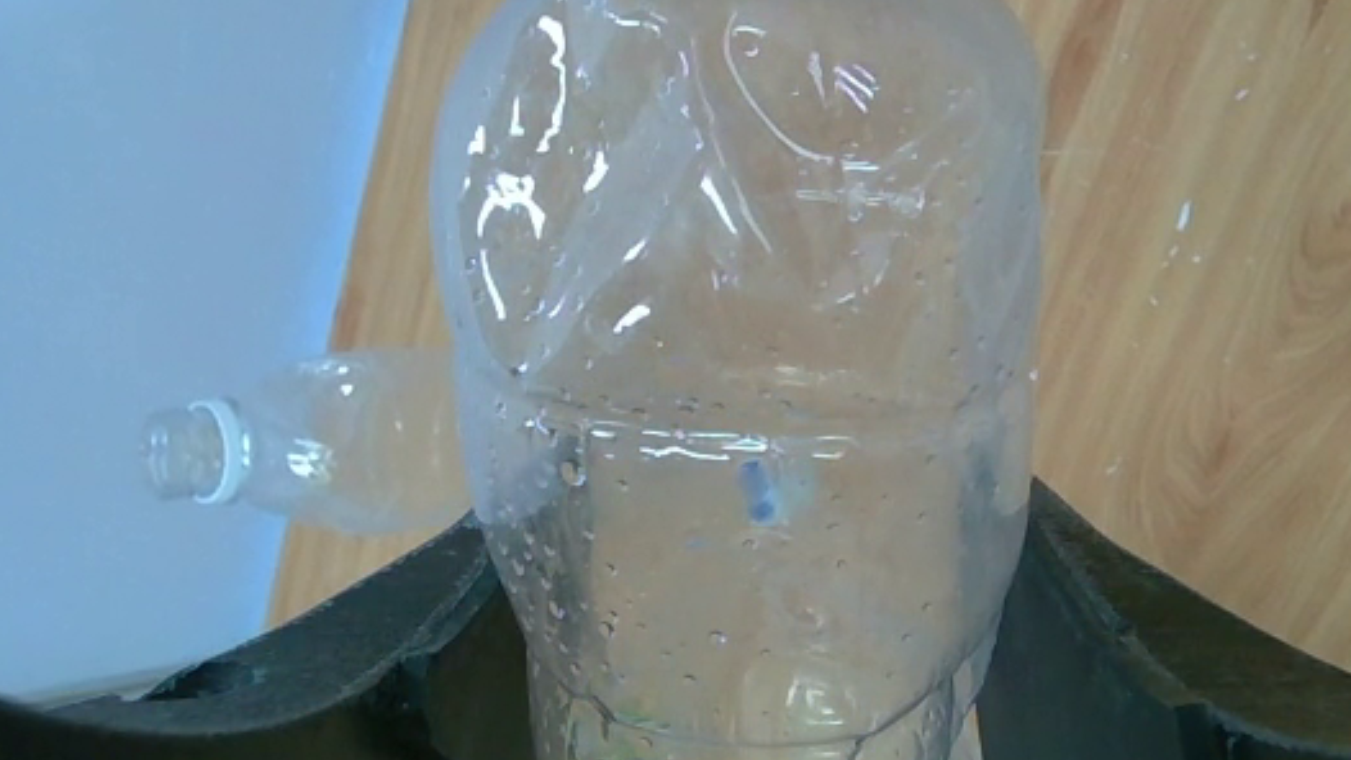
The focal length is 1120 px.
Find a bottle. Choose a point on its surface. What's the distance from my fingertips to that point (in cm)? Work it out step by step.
Where the fingertips would meet: at (782, 462), depth ≈ 14.9 cm
Bottle: at (330, 450), depth ≈ 34.6 cm
Ahead = object depth - fingertip depth = 34.6 - 14.9 = 19.7 cm
Right of the fingertips ≈ -14.3 cm
Down from the fingertips ≈ 2.0 cm
Distance = √(ahead² + right² + down²) = √(19.7² + (-14.3)² + 2.0²) = 24.4 cm
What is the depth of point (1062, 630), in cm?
9.4
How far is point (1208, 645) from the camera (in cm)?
8.3
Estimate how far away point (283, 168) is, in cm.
66.4
